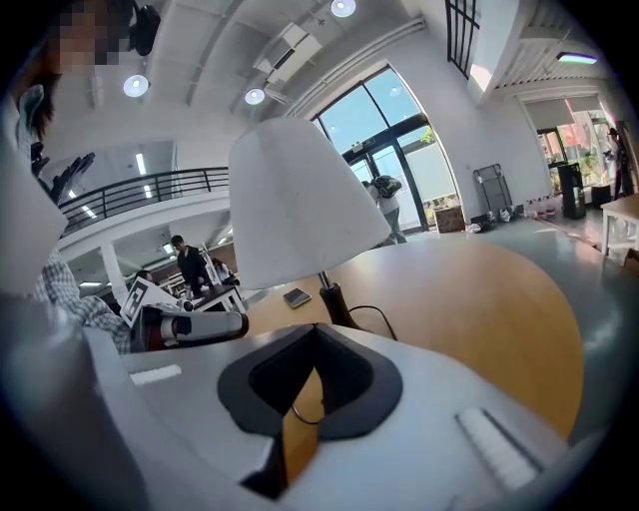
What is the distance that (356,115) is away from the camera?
10.019 ft

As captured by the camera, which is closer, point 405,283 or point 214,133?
point 405,283

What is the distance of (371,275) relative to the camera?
20.30 inches

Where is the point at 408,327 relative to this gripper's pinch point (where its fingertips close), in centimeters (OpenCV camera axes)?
(17.4, 8.6, 12.7)

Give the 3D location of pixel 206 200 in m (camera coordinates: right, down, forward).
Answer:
(-2.542, -1.182, 2.895)

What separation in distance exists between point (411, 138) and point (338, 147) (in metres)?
1.900

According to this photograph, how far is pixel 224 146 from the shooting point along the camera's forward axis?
3654 mm

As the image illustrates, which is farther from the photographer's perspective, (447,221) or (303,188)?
(447,221)

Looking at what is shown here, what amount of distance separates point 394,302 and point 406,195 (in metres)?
3.704

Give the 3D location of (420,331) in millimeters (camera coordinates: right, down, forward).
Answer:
(178, 139, 212)

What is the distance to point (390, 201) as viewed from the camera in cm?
204.3

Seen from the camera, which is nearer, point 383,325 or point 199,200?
point 383,325

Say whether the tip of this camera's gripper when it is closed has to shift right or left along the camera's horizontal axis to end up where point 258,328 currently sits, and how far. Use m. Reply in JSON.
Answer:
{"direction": "left", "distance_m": 0.184}

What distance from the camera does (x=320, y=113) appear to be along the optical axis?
3.538 metres

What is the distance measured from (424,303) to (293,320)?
345 mm

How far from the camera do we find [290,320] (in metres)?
0.423

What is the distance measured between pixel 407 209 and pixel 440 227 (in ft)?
3.048

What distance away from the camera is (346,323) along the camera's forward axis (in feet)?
0.756

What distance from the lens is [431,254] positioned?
475 mm

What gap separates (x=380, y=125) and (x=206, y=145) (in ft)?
15.844

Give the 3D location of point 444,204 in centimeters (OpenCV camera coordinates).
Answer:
(285.1, -106.7, 270.2)

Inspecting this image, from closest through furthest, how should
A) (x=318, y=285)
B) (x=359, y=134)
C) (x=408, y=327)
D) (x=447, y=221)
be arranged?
(x=408, y=327) → (x=318, y=285) → (x=447, y=221) → (x=359, y=134)

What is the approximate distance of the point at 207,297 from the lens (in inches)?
49.97

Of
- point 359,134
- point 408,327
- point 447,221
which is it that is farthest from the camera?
point 359,134

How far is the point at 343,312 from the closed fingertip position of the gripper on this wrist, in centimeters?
14.0

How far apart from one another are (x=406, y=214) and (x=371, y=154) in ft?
5.637

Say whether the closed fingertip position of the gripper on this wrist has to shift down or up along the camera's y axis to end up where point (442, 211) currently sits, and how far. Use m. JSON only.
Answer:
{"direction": "up", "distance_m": 0.861}
